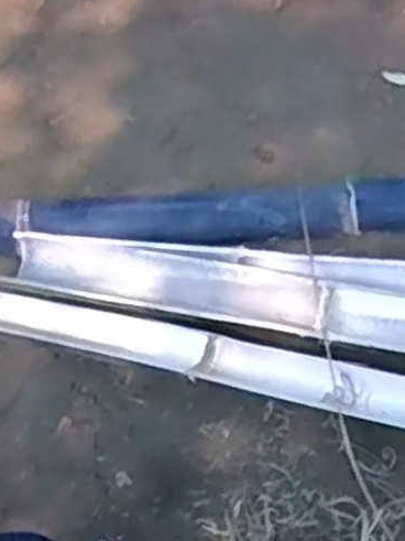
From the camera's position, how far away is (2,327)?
1.340 metres

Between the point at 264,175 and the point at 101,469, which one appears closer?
the point at 101,469

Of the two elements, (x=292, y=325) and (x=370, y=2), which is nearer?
(x=292, y=325)

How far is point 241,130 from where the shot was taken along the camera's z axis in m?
1.649

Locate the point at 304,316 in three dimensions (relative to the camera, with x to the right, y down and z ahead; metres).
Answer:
(0.148, 0.067, 1.278)

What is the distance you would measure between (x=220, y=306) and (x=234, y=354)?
0.269 ft

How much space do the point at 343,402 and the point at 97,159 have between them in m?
0.668

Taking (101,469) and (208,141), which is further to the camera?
(208,141)

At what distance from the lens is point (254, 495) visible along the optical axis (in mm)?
1159

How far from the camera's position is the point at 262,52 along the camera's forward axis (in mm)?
1777

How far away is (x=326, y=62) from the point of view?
5.734ft

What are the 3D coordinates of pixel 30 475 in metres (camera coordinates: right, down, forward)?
(-0.235, 0.280, 1.204)

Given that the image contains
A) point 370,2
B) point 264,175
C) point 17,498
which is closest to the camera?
point 17,498

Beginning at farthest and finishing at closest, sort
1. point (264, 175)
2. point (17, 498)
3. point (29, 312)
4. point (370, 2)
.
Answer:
point (370, 2), point (264, 175), point (29, 312), point (17, 498)

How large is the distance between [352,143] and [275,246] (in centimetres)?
30.9

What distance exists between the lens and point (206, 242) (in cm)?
142.1

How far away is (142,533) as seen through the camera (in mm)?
1140

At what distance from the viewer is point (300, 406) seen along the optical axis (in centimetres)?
121.6

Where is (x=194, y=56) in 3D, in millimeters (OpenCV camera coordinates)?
(-13, -410, 1778)

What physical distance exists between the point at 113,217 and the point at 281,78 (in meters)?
0.485

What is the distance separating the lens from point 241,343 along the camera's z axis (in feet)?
4.160

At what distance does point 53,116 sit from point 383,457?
0.895 meters

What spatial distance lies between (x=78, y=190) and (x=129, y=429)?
0.484 metres
